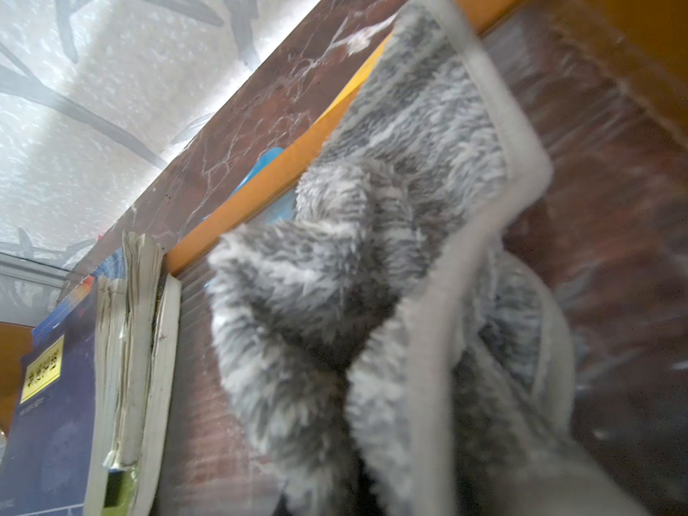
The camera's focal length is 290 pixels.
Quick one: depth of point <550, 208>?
about 4.1 inches
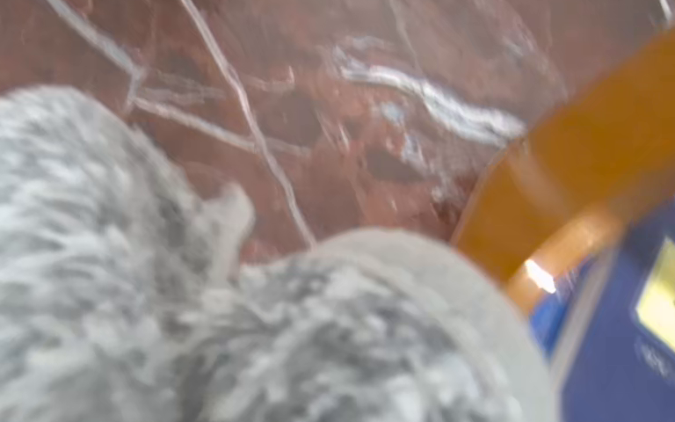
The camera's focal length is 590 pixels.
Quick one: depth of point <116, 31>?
about 8.9 inches
